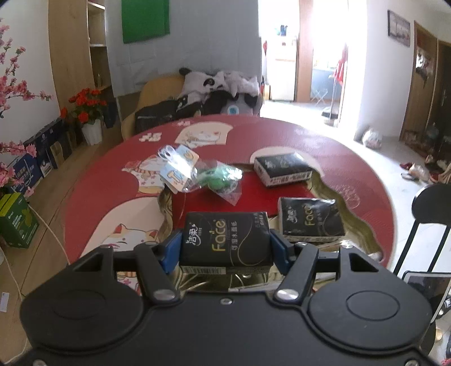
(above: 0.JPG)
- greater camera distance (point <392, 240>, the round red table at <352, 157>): The round red table at <352, 157>
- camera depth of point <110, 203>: 239 mm
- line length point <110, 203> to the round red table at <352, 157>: 383 mm
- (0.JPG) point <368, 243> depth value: 172 mm
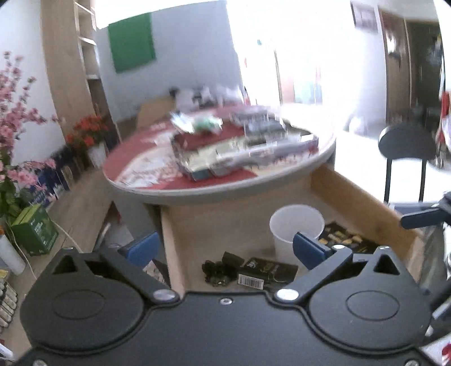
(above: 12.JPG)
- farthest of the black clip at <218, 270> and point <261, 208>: Point <261, 208>
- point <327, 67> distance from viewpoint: 2301 mm
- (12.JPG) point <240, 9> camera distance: 3018 mm
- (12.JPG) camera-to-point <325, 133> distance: 324 mm
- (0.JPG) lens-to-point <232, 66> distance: 1465 mm
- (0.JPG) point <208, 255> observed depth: 125 mm
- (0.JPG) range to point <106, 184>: 274 mm
